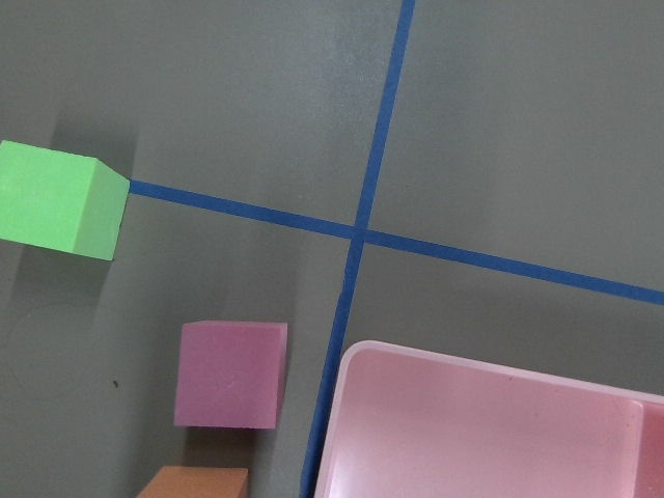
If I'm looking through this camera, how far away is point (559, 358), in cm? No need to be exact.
Roughly 35 cm from the viewpoint.

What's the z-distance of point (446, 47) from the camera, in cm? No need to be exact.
Around 36 cm.

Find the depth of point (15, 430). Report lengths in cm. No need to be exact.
Estimated at 33 cm.

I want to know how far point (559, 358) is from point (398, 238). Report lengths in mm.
Close to 146 mm.

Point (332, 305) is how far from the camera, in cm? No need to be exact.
Approximately 35 cm.

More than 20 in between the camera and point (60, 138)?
no

